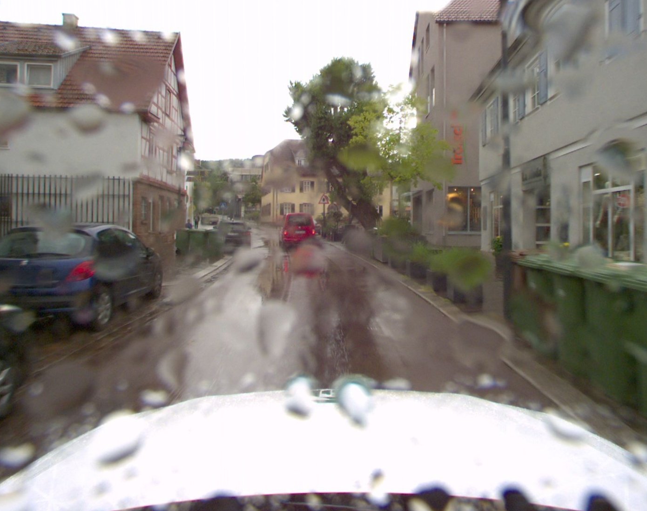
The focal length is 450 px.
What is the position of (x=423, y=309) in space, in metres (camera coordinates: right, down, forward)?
(1.63, 0.86, 7.47)

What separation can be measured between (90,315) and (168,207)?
18.7m

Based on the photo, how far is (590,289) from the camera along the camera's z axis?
3.91 meters

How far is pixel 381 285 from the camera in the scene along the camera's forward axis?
10.3 m

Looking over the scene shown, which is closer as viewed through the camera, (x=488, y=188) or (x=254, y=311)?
(x=254, y=311)

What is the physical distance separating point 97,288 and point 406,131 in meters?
11.6

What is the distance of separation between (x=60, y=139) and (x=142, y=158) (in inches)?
123

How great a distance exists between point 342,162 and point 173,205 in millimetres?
9418

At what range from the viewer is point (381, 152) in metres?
14.9

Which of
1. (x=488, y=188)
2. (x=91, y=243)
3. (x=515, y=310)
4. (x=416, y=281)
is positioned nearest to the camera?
(x=515, y=310)

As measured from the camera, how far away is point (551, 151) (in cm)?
1073

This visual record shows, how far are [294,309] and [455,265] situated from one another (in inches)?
117

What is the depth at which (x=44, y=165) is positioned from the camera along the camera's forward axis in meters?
17.8

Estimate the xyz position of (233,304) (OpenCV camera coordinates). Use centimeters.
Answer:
(-161, 85, 822)

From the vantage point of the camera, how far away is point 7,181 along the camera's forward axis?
57.8ft

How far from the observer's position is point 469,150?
22.5 meters

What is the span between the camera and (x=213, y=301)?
27.8 feet

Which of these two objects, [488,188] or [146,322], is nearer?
[146,322]

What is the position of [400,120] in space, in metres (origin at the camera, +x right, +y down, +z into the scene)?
(2.68, -4.67, 15.43)

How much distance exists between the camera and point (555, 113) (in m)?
10.4

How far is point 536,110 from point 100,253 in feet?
35.5

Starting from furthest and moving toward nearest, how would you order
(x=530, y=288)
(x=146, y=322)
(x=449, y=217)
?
(x=449, y=217)
(x=146, y=322)
(x=530, y=288)

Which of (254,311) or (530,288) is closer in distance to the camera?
(530,288)
